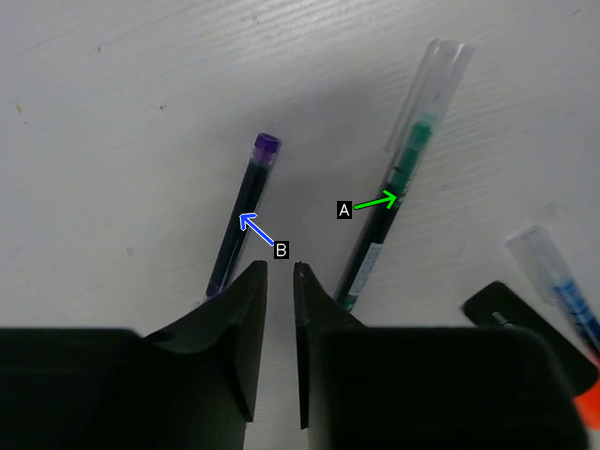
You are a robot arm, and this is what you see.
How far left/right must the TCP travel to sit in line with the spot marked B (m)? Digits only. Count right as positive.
-0.018
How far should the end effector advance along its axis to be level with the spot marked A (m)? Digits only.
0.030
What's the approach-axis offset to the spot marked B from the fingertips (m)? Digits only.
0.028
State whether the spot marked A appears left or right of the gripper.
right
